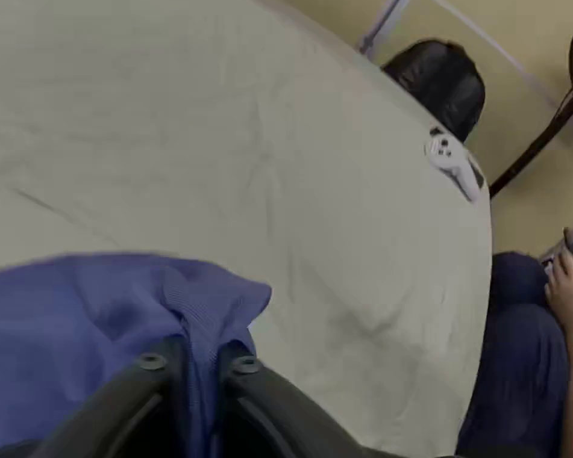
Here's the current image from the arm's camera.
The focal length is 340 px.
Looking at this photo, what's the depth of point column 428, row 69 in millimeters? A rough figure will do. -> 821
I'd like the distance from the camera to point column 413, row 300. Give it in millimeters. A rough figure will do. -> 323
Which is closer to the camera if you compare point column 359, row 350 and point column 296, row 411? -> point column 296, row 411
Camera distance of point column 121, row 174 in millimeters? A rough figure will do. -> 226
Guess how far point column 454, row 27 is from the lens. Give it in millimeters. A rough figure will do. -> 907
At what distance from the camera does point column 158, row 252 appear in millimeters? A rough figure will do. -> 208
